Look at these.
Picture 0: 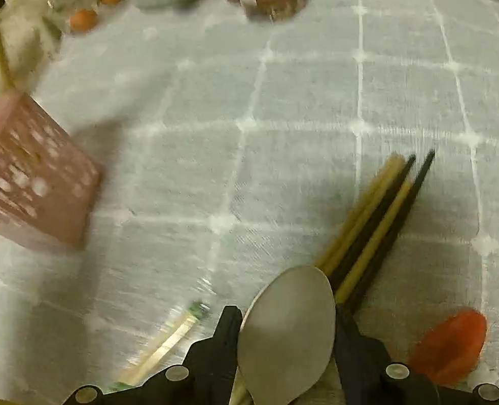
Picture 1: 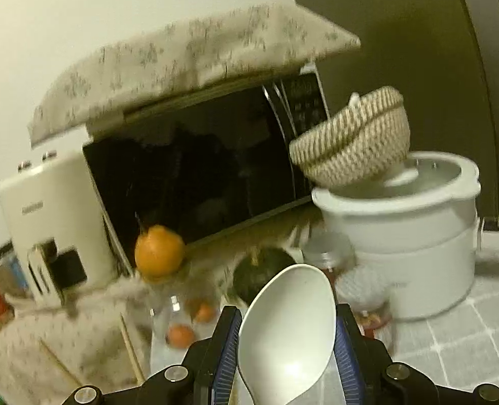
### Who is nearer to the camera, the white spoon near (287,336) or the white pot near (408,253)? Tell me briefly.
The white spoon, by the look of it.

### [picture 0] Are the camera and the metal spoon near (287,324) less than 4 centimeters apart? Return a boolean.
false

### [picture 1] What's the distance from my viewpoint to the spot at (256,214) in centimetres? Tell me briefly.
About 57.5 centimeters.

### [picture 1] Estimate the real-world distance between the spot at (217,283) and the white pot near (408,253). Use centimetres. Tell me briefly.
Close to 33.5 centimeters.

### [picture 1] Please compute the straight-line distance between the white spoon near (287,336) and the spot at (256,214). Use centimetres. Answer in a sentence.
They're about 45.8 centimeters apart.

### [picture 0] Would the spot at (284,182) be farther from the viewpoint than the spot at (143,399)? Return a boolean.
true

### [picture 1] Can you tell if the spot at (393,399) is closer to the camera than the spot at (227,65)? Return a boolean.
true

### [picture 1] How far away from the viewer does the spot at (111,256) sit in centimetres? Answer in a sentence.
It's about 61.0 centimeters away.

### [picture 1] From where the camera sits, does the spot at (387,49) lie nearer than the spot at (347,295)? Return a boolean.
false

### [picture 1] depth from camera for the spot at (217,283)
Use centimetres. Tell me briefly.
Roughly 53.7 centimeters from the viewpoint.

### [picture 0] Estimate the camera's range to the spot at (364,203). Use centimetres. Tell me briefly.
Roughly 15.5 centimeters from the viewpoint.

